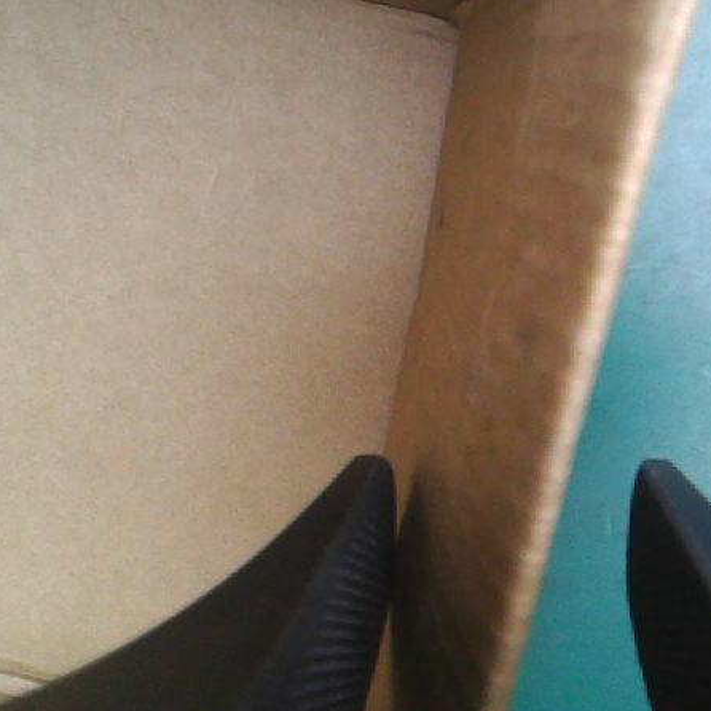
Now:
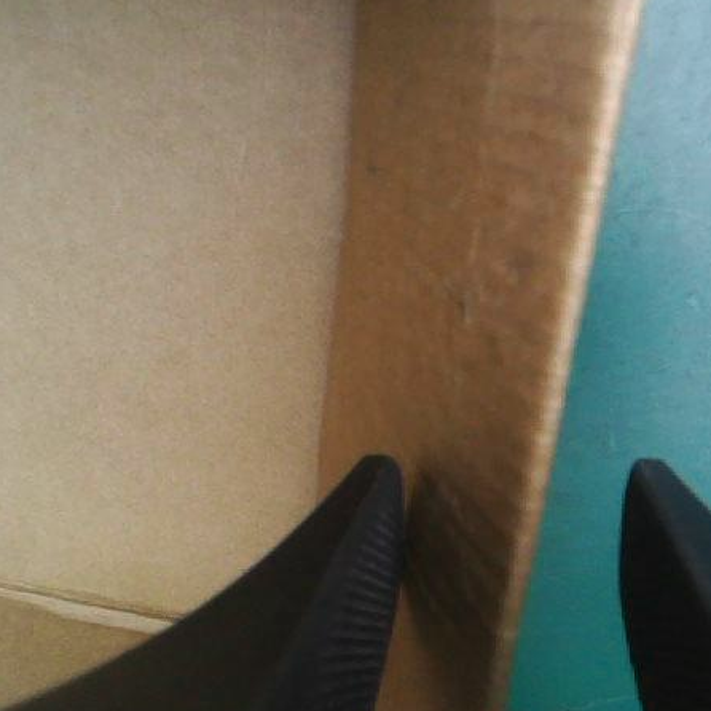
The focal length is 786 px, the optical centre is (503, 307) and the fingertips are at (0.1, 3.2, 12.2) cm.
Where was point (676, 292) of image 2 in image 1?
[688, 360]
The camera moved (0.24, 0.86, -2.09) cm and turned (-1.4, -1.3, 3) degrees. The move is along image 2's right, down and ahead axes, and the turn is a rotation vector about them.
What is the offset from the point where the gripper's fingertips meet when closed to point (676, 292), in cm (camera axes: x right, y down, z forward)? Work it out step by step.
Same point in image 1: (688, 360)
Lens distortion: small
Without the rotation = (688, 360) rotated by (1.4, 1.3, -3) degrees = (709, 331)
Disparity in y = 331 − 292 = 39 px
Pixels from centre = 331 − 307 = 24 px
Depth = (focal length × move down − pixels from centre × move ahead) / disparity = (786 × 0.86 − 24 × (-2.09)) / 39 = (675.96 − (-50.16)) / 39 = 726.12 / 39 = 18.6 cm
Right of the camera = (x − centre x) × depth / focal length = (676 − 503) × 18.6 / 786 = 4.1 cm
Down from the camera = (y − centre y) × depth / focal length = (292 − 307) × 18.6 / 786 = -0.4 cm
From the fingertips = (right, down, depth) − fingertips = (4.1, -0.4, 18.6) − (0.1, 3.2, 12.2) = (4.0, -3.6, 6.4) cm
Between the fingers? no
